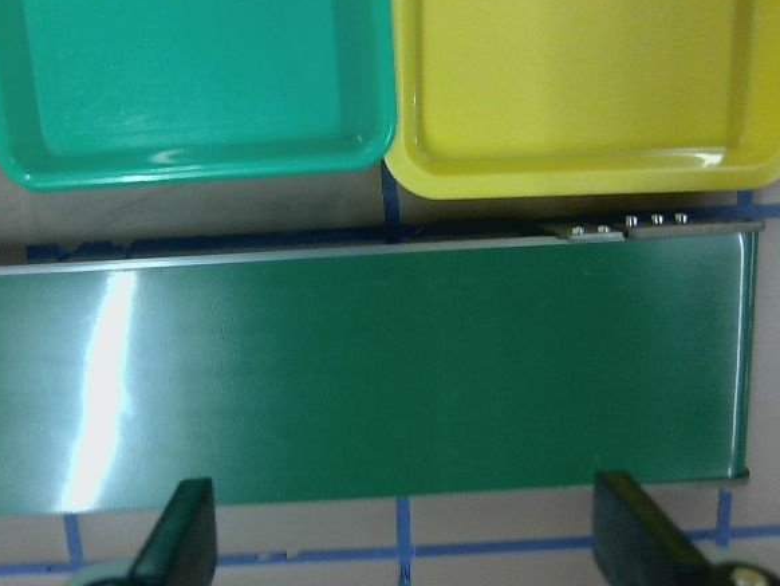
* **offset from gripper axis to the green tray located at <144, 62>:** 14.4 centimeters left and 15.8 centimeters up
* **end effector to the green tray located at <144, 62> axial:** 25.0 centimeters
